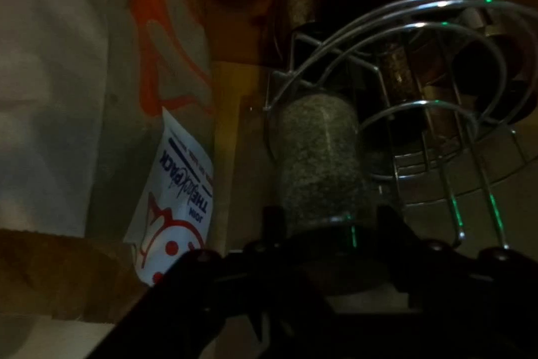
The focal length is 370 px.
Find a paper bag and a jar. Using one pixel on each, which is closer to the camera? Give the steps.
Paper bag: at (28, 108), depth ≈ 13.1 cm
Jar: at (321, 154), depth ≈ 16.2 cm
Comparison: 13.1 < 16.2
Closer to the camera: paper bag
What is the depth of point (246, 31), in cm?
36.0
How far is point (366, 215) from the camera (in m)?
0.148
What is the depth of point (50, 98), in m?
0.137
